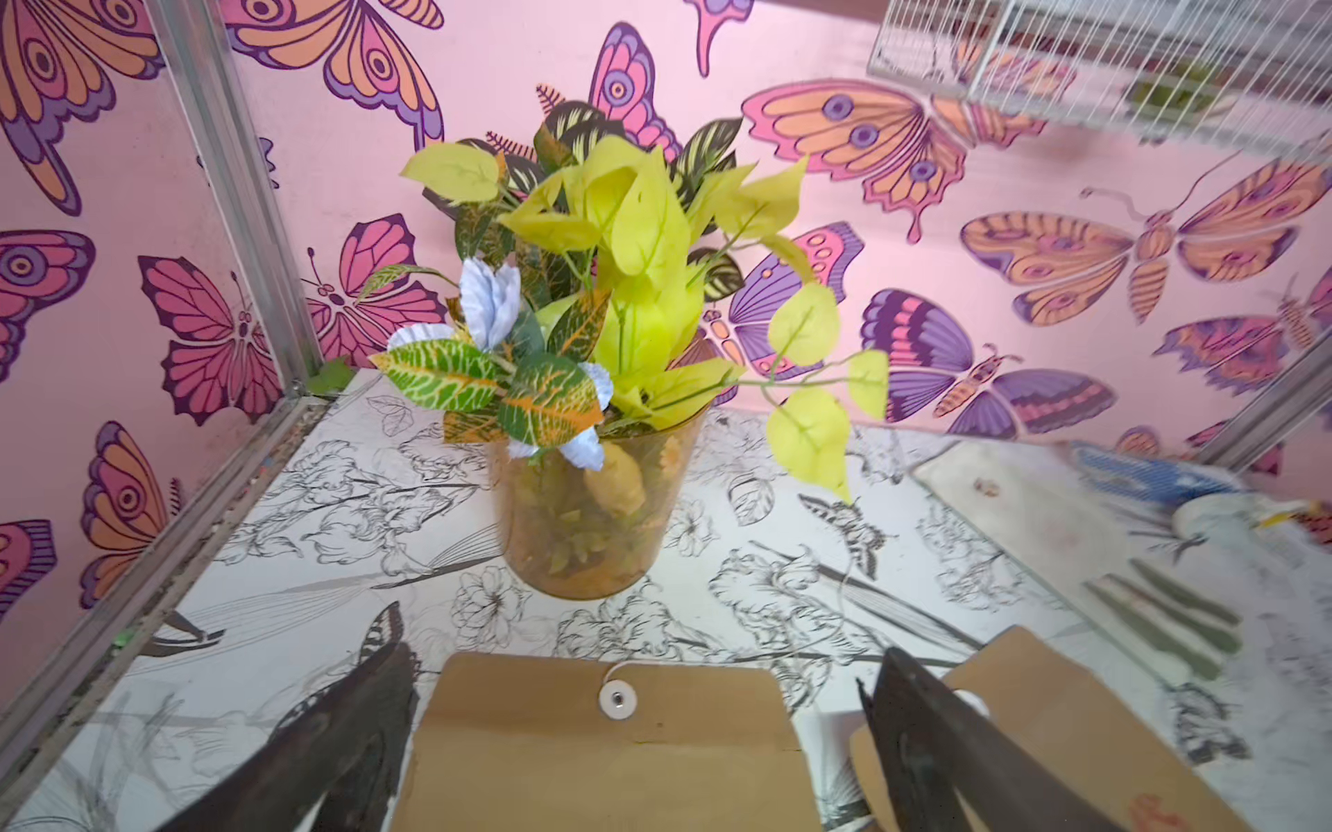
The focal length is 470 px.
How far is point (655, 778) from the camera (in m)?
0.276
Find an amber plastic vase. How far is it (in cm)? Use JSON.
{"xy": [580, 521], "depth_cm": 29.0}
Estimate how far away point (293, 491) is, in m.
0.387
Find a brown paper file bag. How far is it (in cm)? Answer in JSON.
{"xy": [520, 755], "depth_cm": 27.4}
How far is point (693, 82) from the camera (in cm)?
39.4
